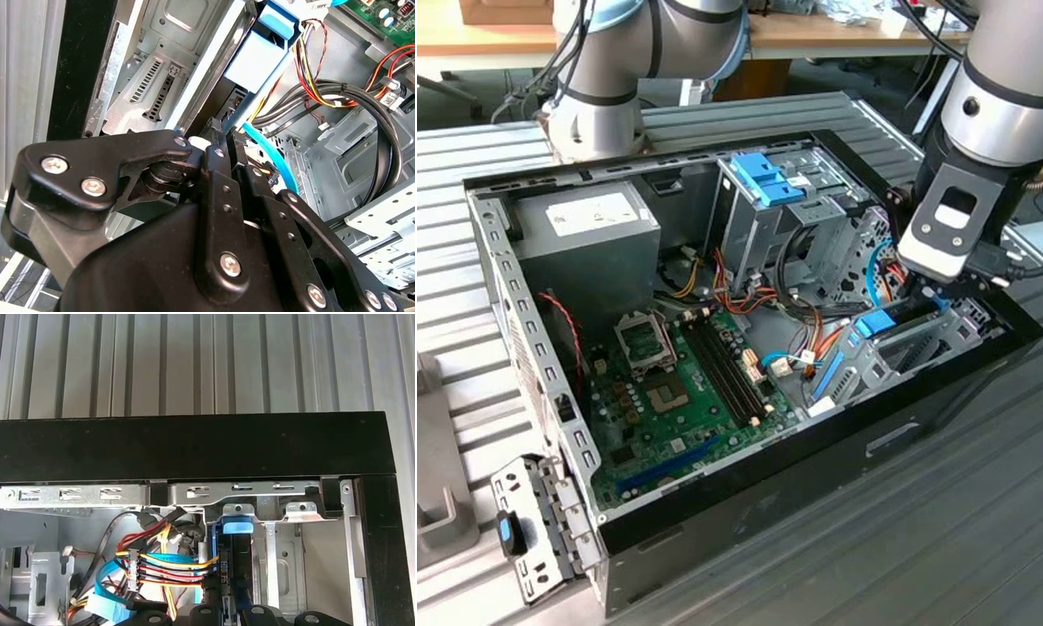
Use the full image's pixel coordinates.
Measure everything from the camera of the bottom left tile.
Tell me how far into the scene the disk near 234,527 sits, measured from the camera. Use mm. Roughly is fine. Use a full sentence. The disk near 234,527 has a depth from the camera of 168 millimetres.
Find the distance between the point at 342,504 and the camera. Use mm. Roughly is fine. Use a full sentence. The point at 342,504 sits 165 millimetres from the camera.
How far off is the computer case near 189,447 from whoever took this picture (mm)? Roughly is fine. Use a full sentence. The camera sees the computer case near 189,447 at a depth of 164 millimetres.
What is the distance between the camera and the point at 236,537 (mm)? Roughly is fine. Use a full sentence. Looking through the camera, the point at 236,537 is about 174 millimetres away.
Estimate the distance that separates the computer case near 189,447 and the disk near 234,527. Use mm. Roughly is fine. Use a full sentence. Measured point to point, the computer case near 189,447 and the disk near 234,527 are 50 millimetres apart.
